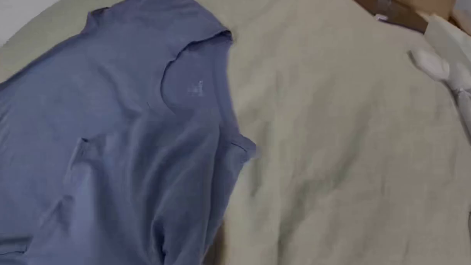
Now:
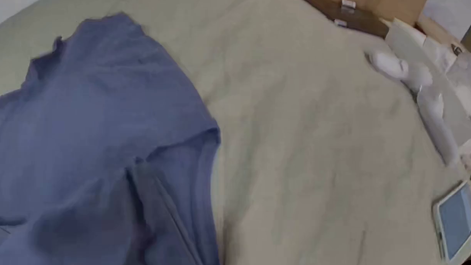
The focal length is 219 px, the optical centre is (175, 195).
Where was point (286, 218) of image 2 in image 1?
[337, 227]
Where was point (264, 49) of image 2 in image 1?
[310, 46]
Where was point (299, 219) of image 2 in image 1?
[349, 228]
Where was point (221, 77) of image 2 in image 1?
[271, 77]
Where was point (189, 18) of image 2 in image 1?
[229, 12]
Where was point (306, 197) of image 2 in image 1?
[356, 206]
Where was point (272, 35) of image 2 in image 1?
[316, 30]
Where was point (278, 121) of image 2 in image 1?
[330, 126]
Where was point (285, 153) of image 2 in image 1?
[337, 160]
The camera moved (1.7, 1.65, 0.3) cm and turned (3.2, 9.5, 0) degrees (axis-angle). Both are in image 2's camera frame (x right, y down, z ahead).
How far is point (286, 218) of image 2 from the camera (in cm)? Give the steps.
Match in image 1: (337, 227)
Lens distortion: too large to triangulate
Estimated depth ≈ 16.5 cm
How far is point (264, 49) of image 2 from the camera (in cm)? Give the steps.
Match in image 1: (310, 46)
Lens distortion: too large to triangulate
Estimated depth ≈ 23.6 cm
